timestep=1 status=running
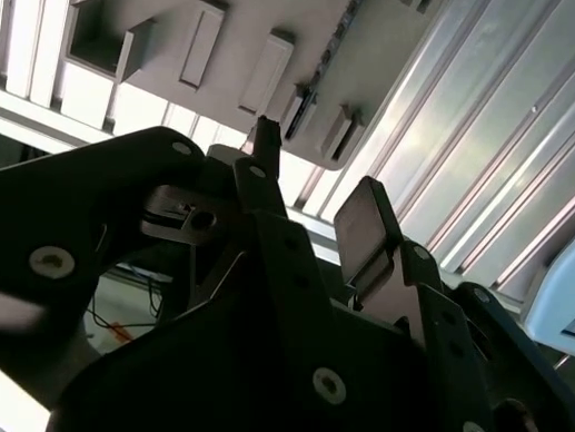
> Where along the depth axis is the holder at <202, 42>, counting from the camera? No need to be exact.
Approximately 11 inches
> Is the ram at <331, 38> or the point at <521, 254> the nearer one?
The ram at <331, 38>
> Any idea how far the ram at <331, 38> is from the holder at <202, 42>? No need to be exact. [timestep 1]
Approximately 3 inches
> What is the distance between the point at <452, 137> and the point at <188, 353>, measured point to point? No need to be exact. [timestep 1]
Approximately 12 inches
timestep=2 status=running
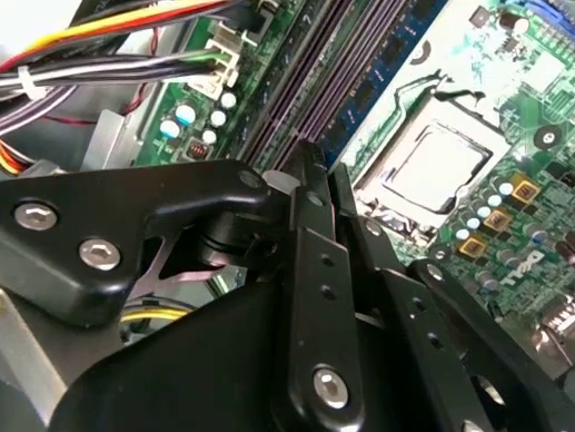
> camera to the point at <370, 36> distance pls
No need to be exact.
Approximately 7 inches
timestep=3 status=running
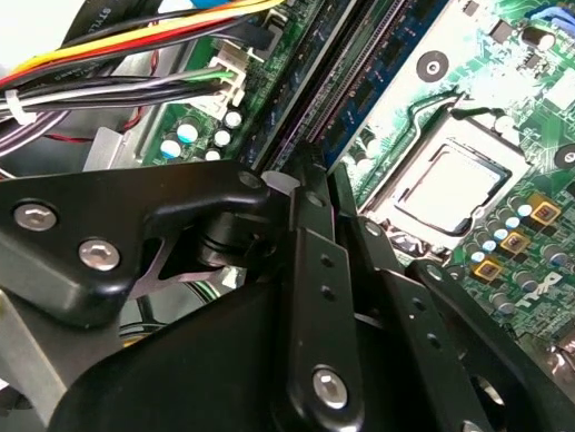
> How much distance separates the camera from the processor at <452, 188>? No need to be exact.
Approximately 7 inches
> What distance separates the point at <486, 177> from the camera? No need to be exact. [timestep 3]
Approximately 7 inches
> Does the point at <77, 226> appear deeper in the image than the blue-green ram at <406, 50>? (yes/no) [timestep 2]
No
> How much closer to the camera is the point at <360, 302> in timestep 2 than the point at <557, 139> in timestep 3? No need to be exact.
3 inches
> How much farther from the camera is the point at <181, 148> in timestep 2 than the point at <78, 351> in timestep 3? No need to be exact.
5 inches
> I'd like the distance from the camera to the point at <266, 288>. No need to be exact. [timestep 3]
Approximately 4 inches
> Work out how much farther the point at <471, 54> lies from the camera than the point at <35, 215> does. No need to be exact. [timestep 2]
Approximately 4 inches
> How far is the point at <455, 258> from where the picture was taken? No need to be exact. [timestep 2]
Approximately 9 inches
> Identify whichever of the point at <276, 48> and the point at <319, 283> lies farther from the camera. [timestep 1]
The point at <276, 48>
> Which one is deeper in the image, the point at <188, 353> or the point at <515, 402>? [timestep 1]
The point at <515, 402>
